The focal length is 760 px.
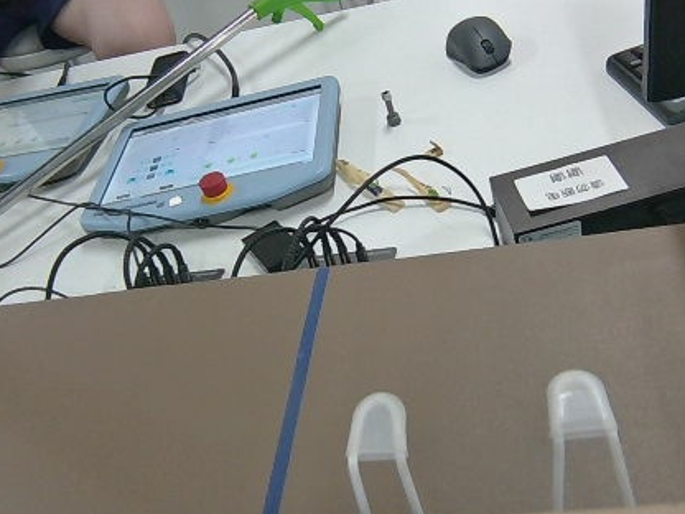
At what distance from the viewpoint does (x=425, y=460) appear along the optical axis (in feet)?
1.408

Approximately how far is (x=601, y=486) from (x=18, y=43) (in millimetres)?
1487

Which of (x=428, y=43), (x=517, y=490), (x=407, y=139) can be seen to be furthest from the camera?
(x=428, y=43)

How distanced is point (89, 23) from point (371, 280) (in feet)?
3.452

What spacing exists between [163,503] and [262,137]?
0.514 m

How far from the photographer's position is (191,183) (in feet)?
2.809

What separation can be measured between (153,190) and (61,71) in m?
0.524

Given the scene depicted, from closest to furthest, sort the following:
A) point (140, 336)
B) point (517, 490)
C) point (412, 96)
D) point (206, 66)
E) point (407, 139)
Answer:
point (517, 490) → point (140, 336) → point (407, 139) → point (412, 96) → point (206, 66)

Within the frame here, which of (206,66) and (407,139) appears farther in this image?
(206,66)

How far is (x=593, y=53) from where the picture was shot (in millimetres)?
877

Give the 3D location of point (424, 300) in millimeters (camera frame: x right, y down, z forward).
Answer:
(56, 30, 519)

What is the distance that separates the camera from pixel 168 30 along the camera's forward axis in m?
1.350

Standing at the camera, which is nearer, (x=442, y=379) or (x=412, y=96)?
(x=442, y=379)

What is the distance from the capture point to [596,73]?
84.8 cm

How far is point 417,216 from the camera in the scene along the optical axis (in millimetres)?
749

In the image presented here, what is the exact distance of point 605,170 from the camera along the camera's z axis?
0.622 metres

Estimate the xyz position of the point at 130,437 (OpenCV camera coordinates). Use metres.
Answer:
(-0.138, 0.118, 0.504)

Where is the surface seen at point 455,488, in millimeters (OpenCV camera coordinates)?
(61, 124, 412)

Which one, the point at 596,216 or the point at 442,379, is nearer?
the point at 442,379

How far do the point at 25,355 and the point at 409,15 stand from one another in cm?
73.0

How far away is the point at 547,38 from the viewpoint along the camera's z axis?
3.058 feet

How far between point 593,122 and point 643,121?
4.8 cm

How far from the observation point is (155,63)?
3.771 feet
